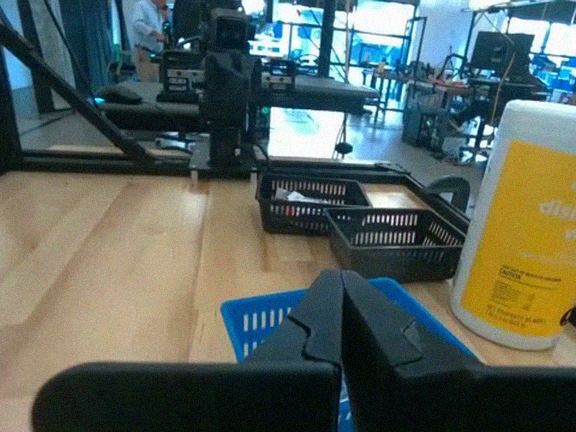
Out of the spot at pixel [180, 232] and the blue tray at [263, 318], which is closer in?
the blue tray at [263, 318]

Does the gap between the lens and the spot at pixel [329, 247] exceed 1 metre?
no

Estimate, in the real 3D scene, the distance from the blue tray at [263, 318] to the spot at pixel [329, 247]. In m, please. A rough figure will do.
0.22 metres

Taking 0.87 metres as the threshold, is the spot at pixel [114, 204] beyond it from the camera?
no

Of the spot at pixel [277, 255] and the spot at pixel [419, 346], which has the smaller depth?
the spot at pixel [419, 346]

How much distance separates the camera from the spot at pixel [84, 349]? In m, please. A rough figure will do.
0.31 metres

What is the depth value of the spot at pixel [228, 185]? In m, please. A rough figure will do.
0.70 metres

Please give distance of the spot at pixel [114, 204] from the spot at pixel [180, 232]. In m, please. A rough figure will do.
0.14 metres

